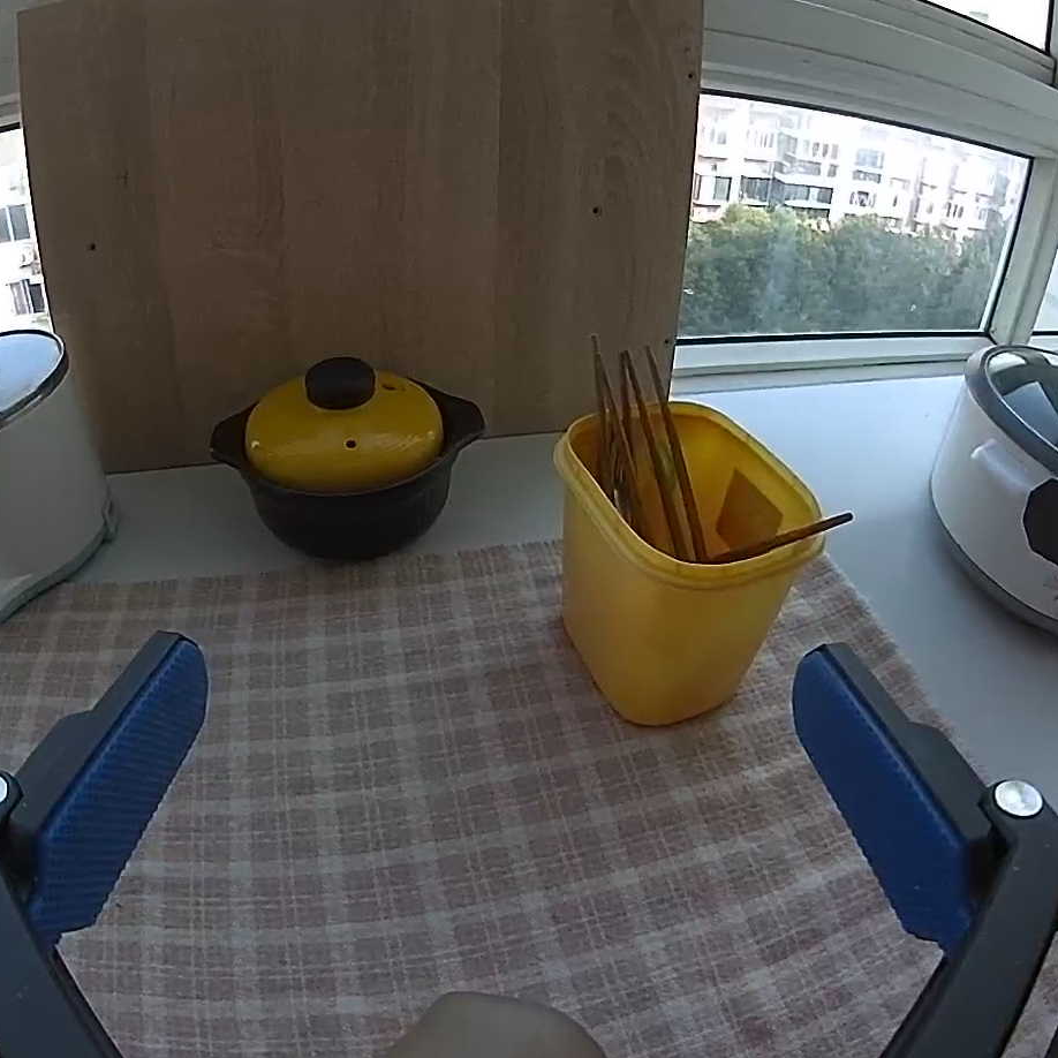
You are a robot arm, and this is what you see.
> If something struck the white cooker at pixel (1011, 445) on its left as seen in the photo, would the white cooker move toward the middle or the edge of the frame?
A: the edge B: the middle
A: the edge
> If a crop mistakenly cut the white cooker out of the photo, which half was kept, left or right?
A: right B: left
B: left
